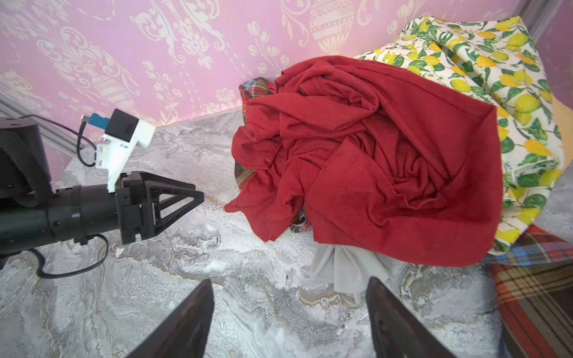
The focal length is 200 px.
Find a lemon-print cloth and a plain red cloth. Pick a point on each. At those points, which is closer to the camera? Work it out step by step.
Lemon-print cloth: at (478, 57), depth: about 27.3 cm
Plain red cloth: at (367, 143), depth: about 24.2 cm
Depths: 24.2 < 27.3
Closer to the camera: plain red cloth
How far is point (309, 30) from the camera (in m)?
0.387
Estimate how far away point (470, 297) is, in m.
0.213
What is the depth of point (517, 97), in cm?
23.7
